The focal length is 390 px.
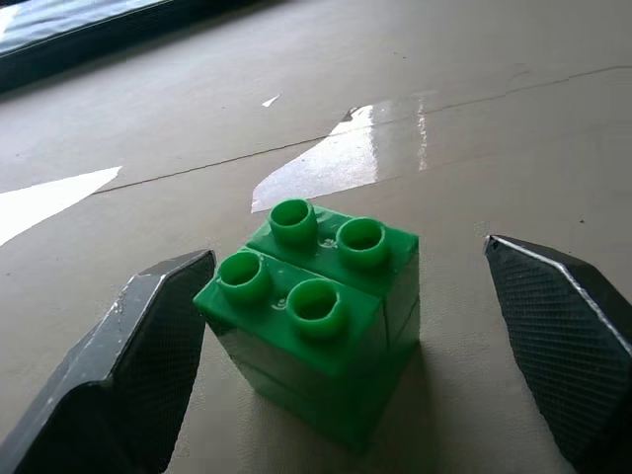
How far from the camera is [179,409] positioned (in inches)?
2.95

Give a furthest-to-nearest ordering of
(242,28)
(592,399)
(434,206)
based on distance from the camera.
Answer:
(242,28) → (434,206) → (592,399)

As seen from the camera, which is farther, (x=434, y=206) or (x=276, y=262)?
(x=434, y=206)

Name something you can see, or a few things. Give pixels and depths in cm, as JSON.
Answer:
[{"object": "green cube", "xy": [317, 340], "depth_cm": 6.7}]

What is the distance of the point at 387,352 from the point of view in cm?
8.4

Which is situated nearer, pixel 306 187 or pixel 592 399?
pixel 592 399

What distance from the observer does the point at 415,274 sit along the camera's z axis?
0.087m

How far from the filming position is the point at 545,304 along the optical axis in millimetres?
73

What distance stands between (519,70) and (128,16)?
0.338m

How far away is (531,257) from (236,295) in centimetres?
6.0

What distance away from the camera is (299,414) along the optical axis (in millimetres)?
85

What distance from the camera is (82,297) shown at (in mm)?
140

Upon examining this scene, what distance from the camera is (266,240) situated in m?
0.084

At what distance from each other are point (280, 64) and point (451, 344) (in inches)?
8.56

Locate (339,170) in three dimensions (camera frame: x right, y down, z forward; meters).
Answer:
(0.009, -0.028, 0.162)

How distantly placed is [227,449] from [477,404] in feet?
0.191

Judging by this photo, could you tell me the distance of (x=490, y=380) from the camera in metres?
0.090

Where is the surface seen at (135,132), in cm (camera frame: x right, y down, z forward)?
(-10.8, -6.3, 23.1)
